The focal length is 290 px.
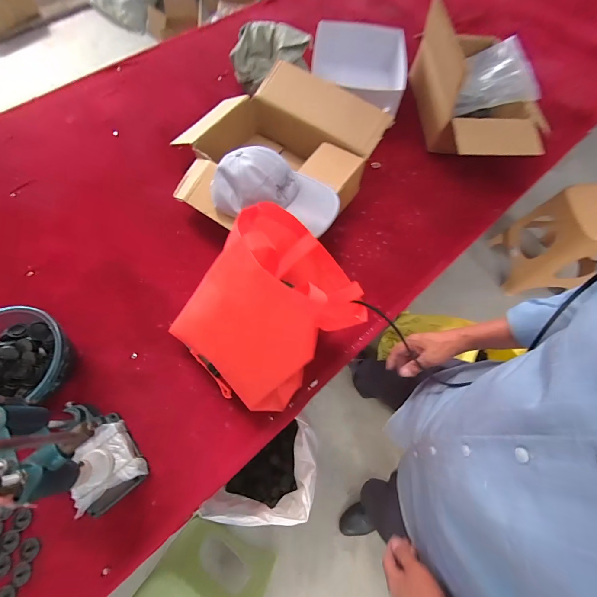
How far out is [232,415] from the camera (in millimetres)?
609

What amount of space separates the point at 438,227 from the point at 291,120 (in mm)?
498

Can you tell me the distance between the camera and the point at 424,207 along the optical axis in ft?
2.748

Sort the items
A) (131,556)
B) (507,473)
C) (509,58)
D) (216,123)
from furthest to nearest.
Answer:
(509,58)
(216,123)
(131,556)
(507,473)

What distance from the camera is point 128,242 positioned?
0.749m

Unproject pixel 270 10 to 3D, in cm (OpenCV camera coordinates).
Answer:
(-11.5, -117.2, 118.8)

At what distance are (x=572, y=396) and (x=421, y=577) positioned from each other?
0.396m

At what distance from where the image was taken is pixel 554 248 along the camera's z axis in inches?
50.11

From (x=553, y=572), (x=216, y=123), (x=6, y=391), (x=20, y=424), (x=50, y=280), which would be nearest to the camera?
(x=553, y=572)

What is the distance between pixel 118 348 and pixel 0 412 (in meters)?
0.246

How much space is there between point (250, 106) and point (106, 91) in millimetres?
574

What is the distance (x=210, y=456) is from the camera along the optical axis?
1.931ft

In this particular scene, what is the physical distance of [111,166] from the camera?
34.13 inches

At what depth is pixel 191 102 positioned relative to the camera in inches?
37.82

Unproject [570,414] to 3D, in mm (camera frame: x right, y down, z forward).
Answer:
(188, 80, 202)

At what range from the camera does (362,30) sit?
960 millimetres

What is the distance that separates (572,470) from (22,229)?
3.578 ft

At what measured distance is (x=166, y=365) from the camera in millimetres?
635

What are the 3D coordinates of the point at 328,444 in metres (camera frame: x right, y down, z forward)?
(0.130, 0.618, 1.239)

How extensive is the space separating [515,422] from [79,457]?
2.180ft

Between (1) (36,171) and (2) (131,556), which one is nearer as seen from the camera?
(2) (131,556)

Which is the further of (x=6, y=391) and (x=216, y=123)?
(x=216, y=123)

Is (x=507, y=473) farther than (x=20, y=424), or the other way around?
(x=20, y=424)
